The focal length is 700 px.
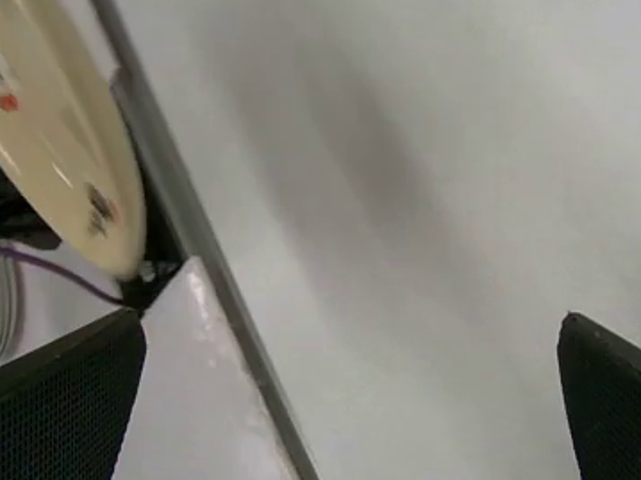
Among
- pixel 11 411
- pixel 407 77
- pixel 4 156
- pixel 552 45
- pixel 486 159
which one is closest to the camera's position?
pixel 11 411

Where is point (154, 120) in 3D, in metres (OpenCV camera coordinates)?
(-0.144, -0.105, 0.629)

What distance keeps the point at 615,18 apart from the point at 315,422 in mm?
322

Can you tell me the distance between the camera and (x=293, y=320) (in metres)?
0.506

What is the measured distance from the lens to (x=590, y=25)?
1.126ft

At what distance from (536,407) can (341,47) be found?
0.260m

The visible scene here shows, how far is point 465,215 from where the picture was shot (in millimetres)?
399

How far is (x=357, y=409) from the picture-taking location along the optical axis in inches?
18.24

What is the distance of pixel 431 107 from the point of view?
41.5 centimetres

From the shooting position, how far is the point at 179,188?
0.605 meters

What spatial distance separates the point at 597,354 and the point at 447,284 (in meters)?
0.290

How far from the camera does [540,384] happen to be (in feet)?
1.204

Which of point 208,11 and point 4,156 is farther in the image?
point 208,11

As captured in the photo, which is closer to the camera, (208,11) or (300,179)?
(300,179)

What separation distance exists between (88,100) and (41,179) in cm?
6.7

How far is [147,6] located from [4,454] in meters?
0.596

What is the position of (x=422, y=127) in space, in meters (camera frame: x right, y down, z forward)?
(0.062, -0.068, 0.420)

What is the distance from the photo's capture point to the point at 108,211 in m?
0.255

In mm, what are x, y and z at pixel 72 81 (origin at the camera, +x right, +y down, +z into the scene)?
(-79, -51, 232)

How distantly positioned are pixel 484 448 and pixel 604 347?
297 mm

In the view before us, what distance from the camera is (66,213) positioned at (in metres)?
0.282

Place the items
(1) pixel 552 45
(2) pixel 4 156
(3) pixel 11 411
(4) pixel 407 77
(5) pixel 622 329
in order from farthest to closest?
(4) pixel 407 77 > (1) pixel 552 45 > (5) pixel 622 329 > (2) pixel 4 156 > (3) pixel 11 411

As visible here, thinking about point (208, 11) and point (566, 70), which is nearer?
point (566, 70)
